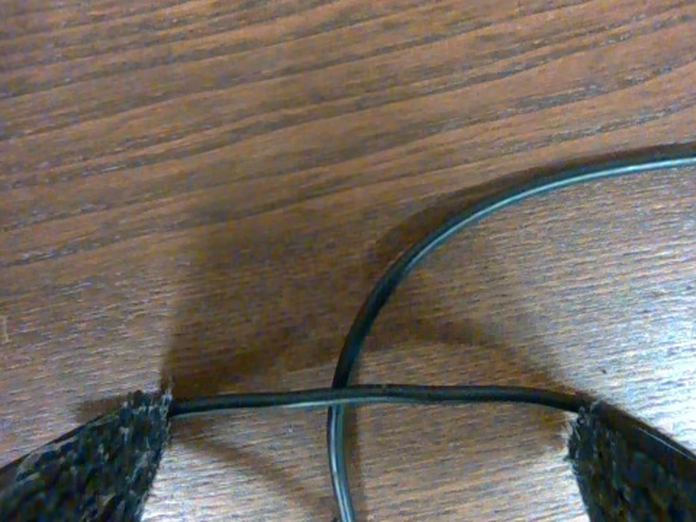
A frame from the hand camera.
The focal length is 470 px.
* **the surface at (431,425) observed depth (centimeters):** 10.2
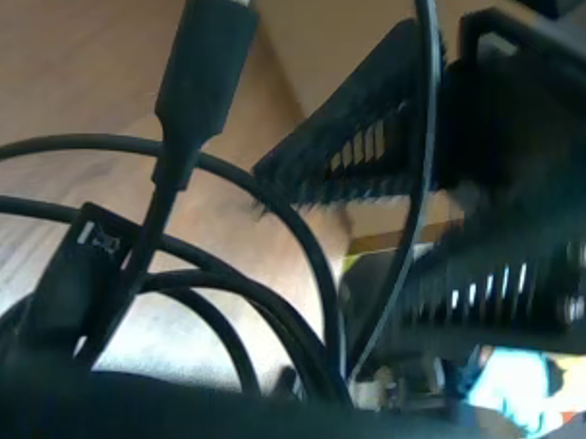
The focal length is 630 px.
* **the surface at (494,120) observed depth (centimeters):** 19.3
